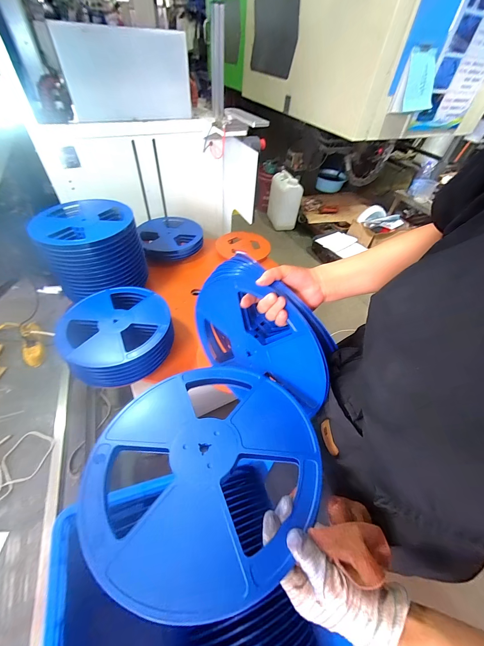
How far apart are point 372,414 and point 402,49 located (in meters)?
2.11

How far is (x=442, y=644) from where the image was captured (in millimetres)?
232

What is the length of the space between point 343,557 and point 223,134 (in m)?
1.31

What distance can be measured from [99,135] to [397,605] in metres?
1.52

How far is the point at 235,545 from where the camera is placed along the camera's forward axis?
0.29 metres

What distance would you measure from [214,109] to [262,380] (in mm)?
1431

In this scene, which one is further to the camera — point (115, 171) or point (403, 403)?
point (115, 171)

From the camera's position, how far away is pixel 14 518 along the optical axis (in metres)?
0.61

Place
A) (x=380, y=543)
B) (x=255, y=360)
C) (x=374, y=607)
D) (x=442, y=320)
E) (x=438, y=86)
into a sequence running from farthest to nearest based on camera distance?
(x=438, y=86) > (x=255, y=360) > (x=380, y=543) > (x=374, y=607) > (x=442, y=320)

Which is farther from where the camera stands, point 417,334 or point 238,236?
point 238,236

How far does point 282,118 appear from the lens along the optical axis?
2259 millimetres

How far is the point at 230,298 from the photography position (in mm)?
478

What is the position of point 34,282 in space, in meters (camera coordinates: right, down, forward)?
(-1.436, -0.276, 1.779)

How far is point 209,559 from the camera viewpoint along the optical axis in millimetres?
278

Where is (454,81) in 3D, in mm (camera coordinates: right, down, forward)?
(1413, -1605, 1714)

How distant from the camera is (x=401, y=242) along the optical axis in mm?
374

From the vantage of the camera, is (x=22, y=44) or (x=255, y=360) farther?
(x=22, y=44)

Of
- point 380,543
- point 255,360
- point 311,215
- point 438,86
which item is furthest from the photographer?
point 311,215

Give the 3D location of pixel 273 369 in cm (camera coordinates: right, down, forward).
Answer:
(5.9, 8.7, 48.2)

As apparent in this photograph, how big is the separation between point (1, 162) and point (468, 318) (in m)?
1.56

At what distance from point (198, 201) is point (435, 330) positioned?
4.757ft

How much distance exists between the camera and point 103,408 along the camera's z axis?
49.31 inches

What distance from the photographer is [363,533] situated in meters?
0.28
